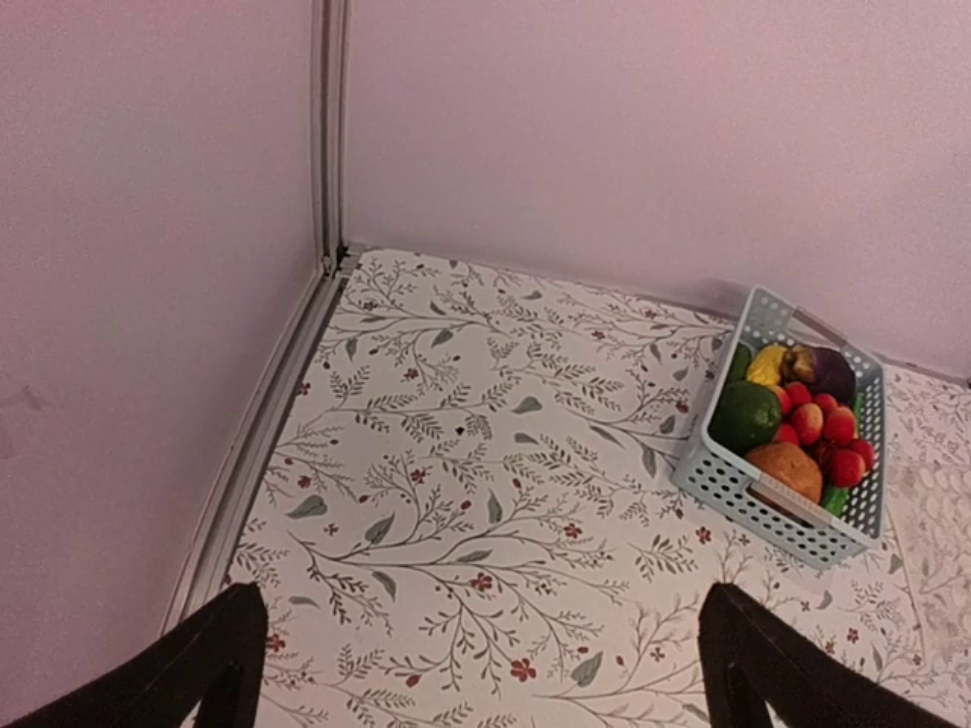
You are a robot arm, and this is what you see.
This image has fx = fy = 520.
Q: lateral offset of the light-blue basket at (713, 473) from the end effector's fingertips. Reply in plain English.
The horizontal offset in the image from the tool tip to the light-blue basket at (713, 473) is 8.0 inches right.
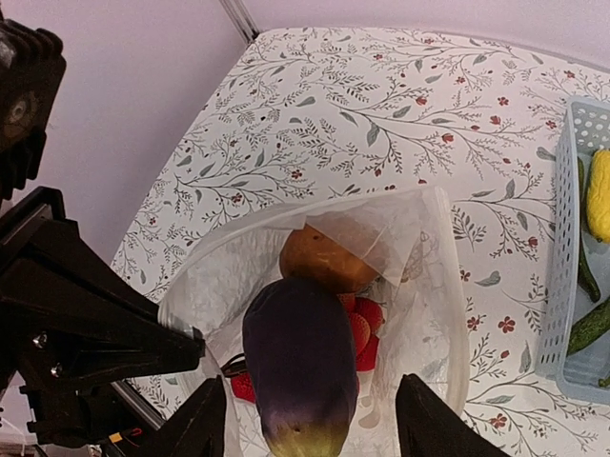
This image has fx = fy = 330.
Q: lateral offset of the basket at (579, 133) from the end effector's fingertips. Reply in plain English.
The horizontal offset in the image from the tool tip to the basket at (579, 133) is 12.4 inches right.
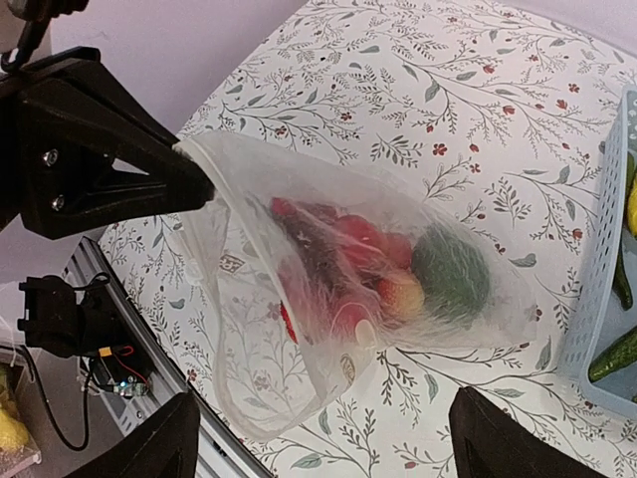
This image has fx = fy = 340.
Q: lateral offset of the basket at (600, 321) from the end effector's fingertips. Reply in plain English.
The horizontal offset in the image from the tool tip to the basket at (600, 321) is 7.4 inches right.
